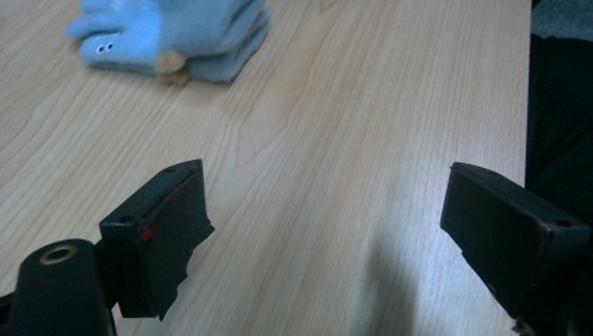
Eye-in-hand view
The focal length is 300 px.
What is the distance between the camera and pixel (x=281, y=27), in mm?
199 millimetres
How much further away from here is pixel (x=399, y=63) than pixel (x=224, y=37), in mm?
26 millimetres
how much further is pixel (x=80, y=59) than the blue glove seen at (x=175, y=35) from the cam
I need it in mm.
35 millimetres
